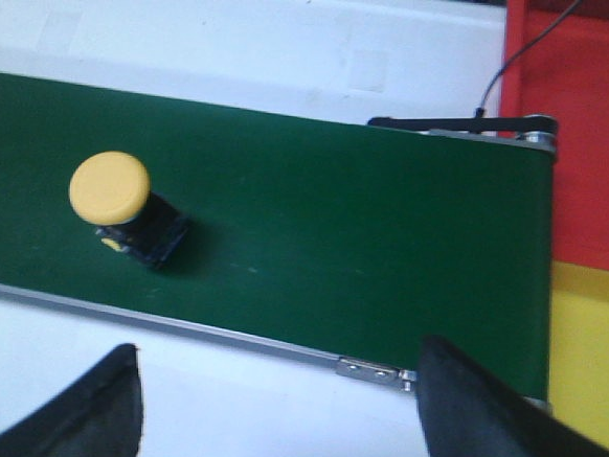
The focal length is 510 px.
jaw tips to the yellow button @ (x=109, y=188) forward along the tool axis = 13.5 centimetres.
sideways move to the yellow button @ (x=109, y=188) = 8.2 centimetres left.
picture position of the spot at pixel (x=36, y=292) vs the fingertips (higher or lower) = Higher.
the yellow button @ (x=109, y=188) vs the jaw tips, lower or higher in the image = Higher.
